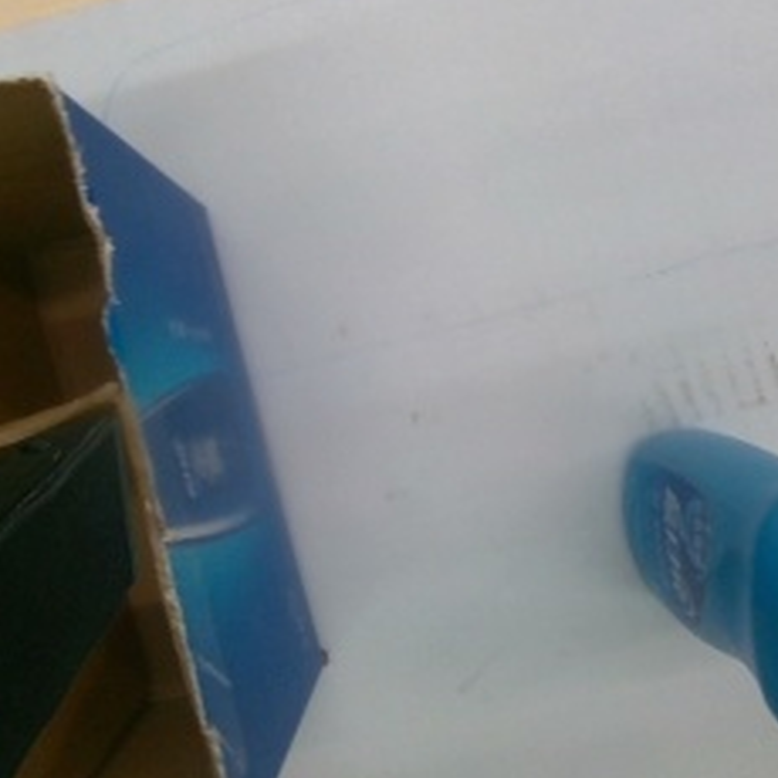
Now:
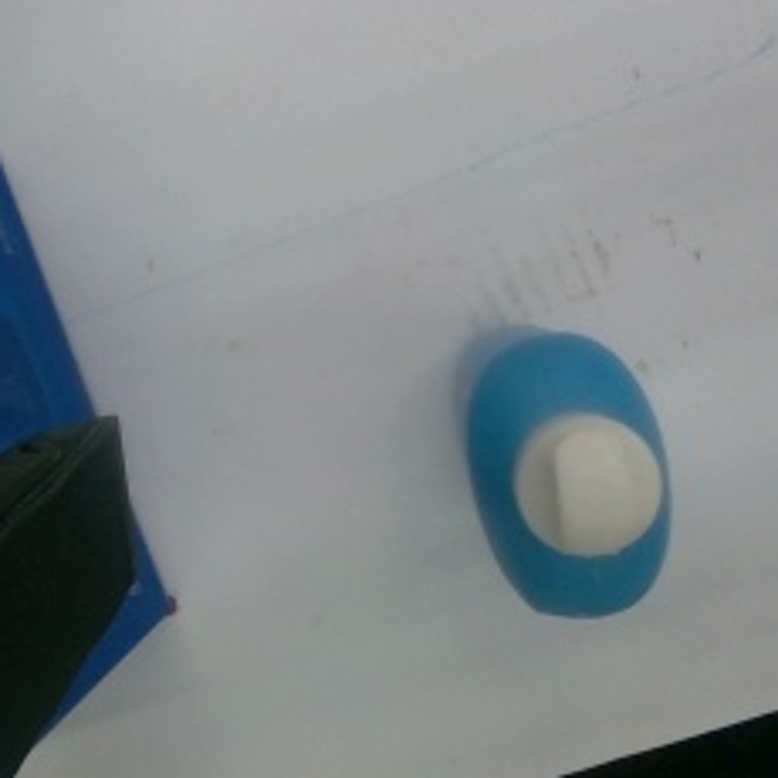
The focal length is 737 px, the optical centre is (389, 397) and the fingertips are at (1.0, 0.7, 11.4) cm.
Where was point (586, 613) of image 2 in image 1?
out of view
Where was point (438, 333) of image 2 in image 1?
[611, 424]
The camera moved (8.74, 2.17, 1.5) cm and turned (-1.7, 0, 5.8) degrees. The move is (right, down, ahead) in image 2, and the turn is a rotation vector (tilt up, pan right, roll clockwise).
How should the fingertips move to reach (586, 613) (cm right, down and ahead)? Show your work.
In image 1: out of view, so can't triangulate
Depth by eye: about 21.0 cm
Right of the camera = (x - centre x) * depth / focal length = (586 - 389) * 21.0 / 737 = 5.6 cm
Down from the camera = (y - centre y) * depth / focal length = (613 - 397) * 21.0 / 737 = 6.2 cm
Offset = (right, down, depth) - fingertips = (5.6, 6.2, 21.0) - (1.0, 0.7, 11.4) = (4.6, 5.5, 9.6) cm
Between the fingers? no
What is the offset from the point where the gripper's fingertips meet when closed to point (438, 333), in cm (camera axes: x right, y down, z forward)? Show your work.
In image 1: (611, 424)
Lens distortion: small
Without the rotation = (611, 424) rotated by (1.7, 0, -5.8) degrees = (611, 380)
Shift in x = 611 - 438 = 173 px
Pixels from centre = 611 - 389 = 222 px
Depth = (focal length * move right - pixels from centre * move ahead) / shift = (737 * 8.74 - 222 * 1.5) / 173 = (6441.38 - 333) / 173 = 6108.38 / 173 = 35.3 cm
Right of the camera = (x - centre x) * depth / focal length = (438 - 389) * 35.3 / 737 = 2.3 cm
Down from the camera = (y - centre y) * depth / focal length = (333 - 397) * 35.3 / 737 = -3.1 cm
Offset = (right, down, depth) - fingertips = (2.3, -3.1, 35.3) - (1.0, 0.7, 11.4) = (1.3, -3.8, 23.9) cm
Between the fingers? no
